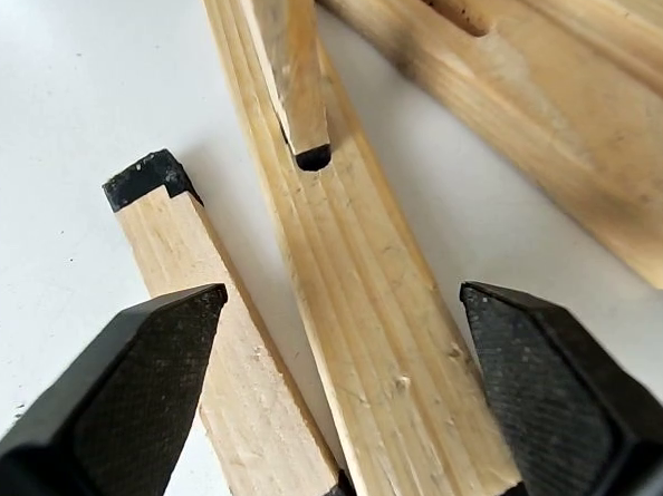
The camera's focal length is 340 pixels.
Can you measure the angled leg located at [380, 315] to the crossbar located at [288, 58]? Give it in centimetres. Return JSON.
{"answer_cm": 7}
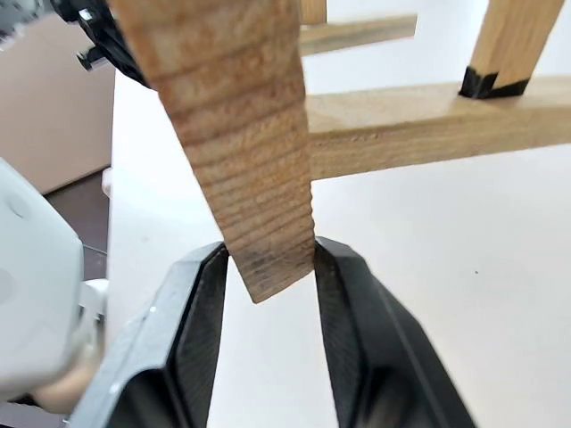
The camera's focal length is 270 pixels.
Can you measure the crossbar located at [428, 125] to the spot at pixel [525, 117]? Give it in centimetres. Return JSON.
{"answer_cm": 4}
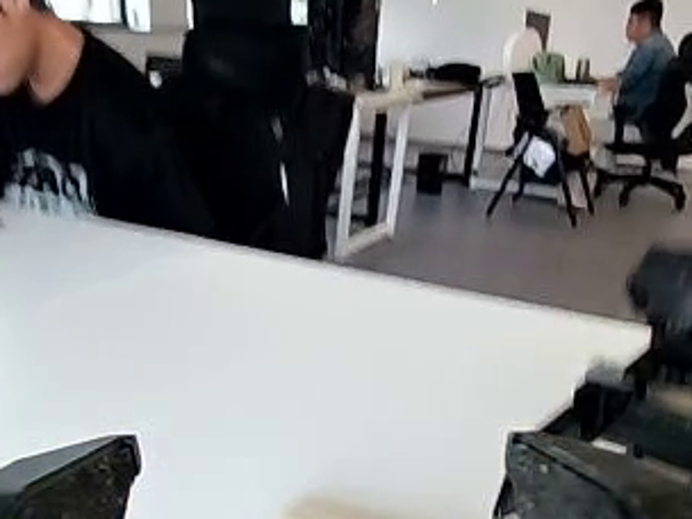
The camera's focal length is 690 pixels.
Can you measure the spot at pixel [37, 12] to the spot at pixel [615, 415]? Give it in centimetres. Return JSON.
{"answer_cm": 95}
